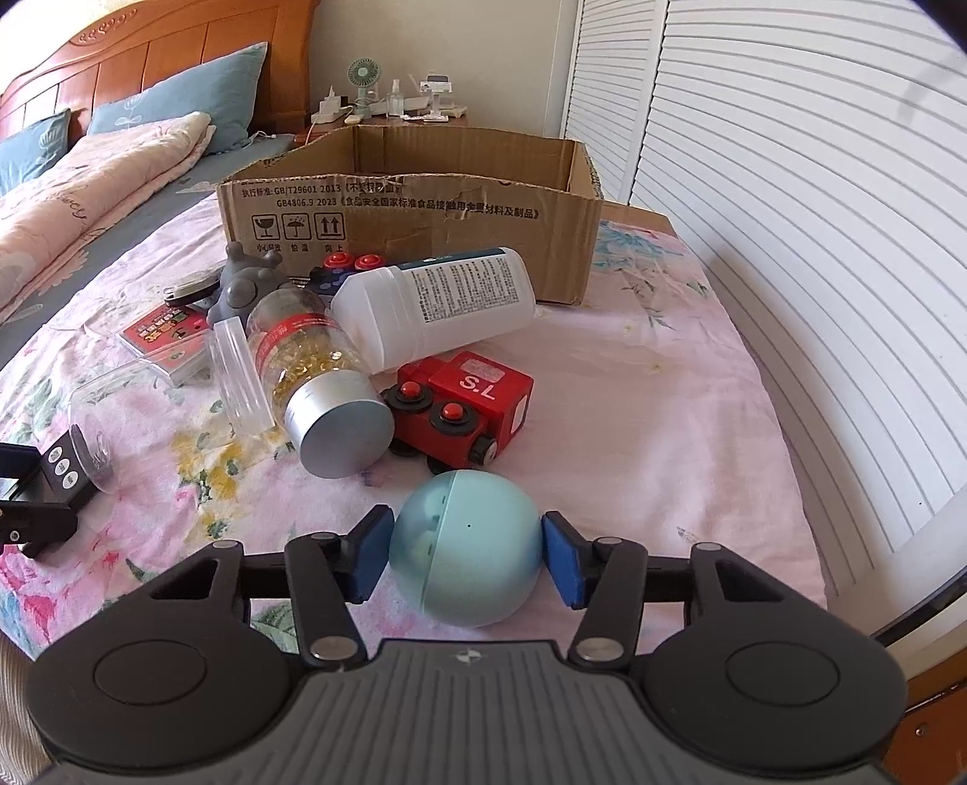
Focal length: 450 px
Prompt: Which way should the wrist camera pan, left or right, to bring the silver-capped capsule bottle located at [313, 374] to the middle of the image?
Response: Left.

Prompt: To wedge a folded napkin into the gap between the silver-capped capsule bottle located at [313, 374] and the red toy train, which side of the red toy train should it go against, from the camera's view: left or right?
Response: Left.

